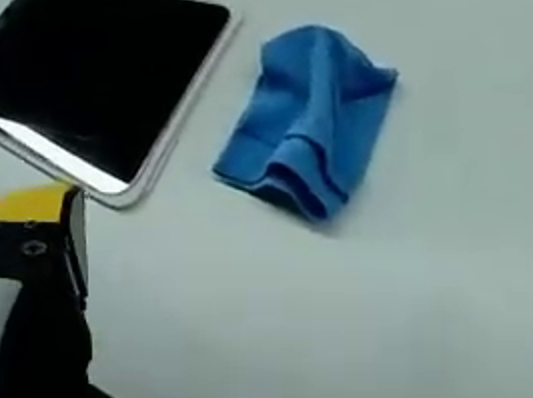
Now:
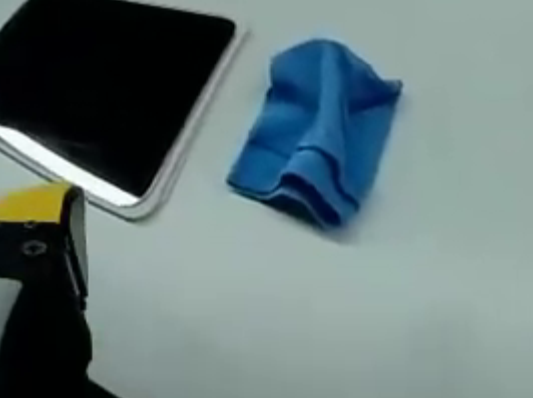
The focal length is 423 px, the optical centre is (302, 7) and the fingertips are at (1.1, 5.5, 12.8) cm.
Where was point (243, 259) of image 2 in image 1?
[228, 250]
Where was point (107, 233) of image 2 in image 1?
[97, 225]
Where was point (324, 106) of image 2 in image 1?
[314, 94]
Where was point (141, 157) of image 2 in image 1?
[130, 144]
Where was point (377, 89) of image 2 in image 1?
[371, 77]
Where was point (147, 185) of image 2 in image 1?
[134, 172]
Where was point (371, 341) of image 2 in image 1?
[359, 339]
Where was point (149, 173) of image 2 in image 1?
[136, 160]
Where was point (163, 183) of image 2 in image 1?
[150, 171]
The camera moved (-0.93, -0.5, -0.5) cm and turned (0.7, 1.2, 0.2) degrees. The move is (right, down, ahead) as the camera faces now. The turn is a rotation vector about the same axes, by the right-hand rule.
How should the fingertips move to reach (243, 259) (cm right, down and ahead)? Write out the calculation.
In image 1: (228, 250)
Lens distortion: large, but it has little effect on this depth
With the camera's turn undone = (228, 250) rotated by (-0.7, -1.2, -0.2) degrees = (219, 258)
Disparity in x = 219 - 243 = -24 px
Pixels from centre = 219 - 302 = -83 px
Depth = (focal length × move right - pixels from centre × move ahead) / disparity = (423 × (-0.93) - (-83) × (-0.5)) / (-24) = (-393.39 - 41.5) / (-24) = -434.89 / (-24) = 18.1 cm
Right of the camera ≈ -2.9 cm
Down from the camera ≈ 12.5 cm
Offset = (right, down, depth) - fingertips = (-2.9, 12.5, 18.1) - (1.1, 5.5, 12.8) = (-4.0, 7.0, 5.3) cm
Would the fingertips close on that exact spot? no
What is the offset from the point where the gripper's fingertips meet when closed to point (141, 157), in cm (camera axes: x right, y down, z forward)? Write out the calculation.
In image 1: (130, 144)
Lens distortion: large, but it has little effect on this depth
With the camera's turn undone = (130, 144) rotated by (-0.7, -1.2, -0.2) degrees = (119, 152)
Disparity in x = 119 - 141 = -22 px
Pixels from centre = 119 - 302 = -183 px
Depth = (focal length × move right - pixels from centre × move ahead) / disparity = (423 × (-0.93) - (-183) × (-0.5)) / (-22) = (-393.39 - 91.5) / (-22) = -484.89 / (-22) = 22.0 cm
Right of the camera ≈ -9.3 cm
Down from the camera ≈ 8.6 cm
Offset = (right, down, depth) - fingertips = (-9.3, 8.6, 22.0) - (1.1, 5.5, 12.8) = (-10.4, 3.1, 9.2) cm
Would the fingertips close on that exact spot? no
